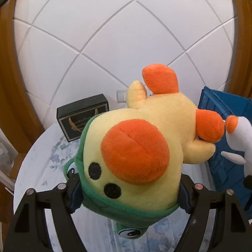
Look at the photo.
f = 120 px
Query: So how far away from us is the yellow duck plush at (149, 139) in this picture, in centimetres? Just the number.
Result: 6.9
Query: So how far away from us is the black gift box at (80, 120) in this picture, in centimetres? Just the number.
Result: 58.3
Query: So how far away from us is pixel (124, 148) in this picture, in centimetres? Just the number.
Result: 6.6
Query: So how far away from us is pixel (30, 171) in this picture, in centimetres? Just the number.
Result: 46.8
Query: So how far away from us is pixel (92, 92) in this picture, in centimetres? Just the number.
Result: 69.1
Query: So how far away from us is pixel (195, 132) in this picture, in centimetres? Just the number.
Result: 10.9
